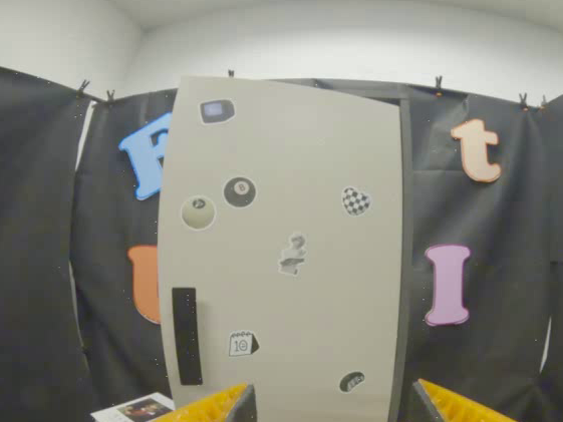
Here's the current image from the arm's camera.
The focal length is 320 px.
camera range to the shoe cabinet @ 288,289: 400mm.
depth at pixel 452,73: 1122mm.
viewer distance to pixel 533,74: 1028mm.
